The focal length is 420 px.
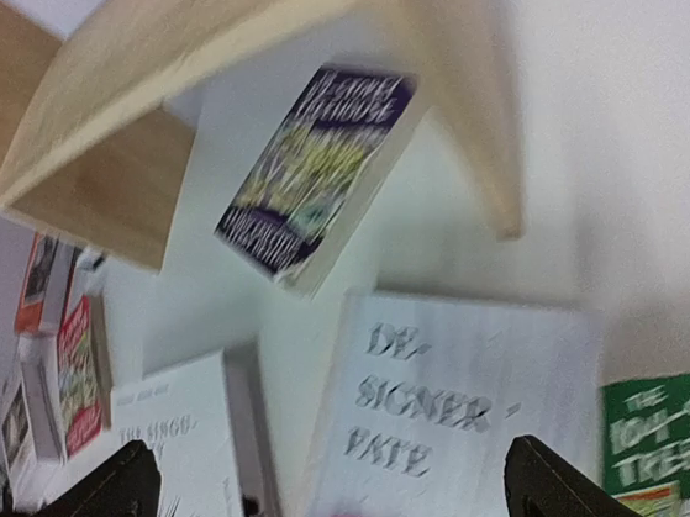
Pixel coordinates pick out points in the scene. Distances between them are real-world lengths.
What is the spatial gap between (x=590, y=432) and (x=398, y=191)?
0.730ft

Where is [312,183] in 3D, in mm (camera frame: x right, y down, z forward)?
(-26, -62, 347)

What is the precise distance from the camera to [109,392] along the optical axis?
438mm

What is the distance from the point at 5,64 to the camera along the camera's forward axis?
0.292 metres

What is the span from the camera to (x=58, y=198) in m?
0.353

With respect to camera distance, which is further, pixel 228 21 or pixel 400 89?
pixel 400 89

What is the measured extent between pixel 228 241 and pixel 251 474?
20.5 cm

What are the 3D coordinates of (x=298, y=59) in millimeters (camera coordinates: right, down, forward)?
(-54, -232, 458)

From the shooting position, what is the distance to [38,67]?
1.066 feet

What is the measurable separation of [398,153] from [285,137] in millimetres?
115

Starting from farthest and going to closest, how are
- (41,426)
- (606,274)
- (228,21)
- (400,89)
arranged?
(41,426) → (400,89) → (606,274) → (228,21)

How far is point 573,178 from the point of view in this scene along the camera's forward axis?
25.9 centimetres

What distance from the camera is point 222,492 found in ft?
0.897

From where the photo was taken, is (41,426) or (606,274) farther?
(41,426)

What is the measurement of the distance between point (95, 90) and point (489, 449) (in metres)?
0.280

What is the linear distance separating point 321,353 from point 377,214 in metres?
0.117

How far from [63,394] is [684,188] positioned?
2.337 ft

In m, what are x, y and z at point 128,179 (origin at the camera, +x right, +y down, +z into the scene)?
(-0.242, -0.089, 0.429)

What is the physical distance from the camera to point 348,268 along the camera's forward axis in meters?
0.330

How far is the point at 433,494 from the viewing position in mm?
203

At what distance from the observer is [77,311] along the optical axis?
1.674 feet

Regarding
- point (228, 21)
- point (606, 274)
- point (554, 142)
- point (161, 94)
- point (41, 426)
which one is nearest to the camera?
point (228, 21)

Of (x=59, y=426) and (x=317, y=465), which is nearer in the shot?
(x=317, y=465)
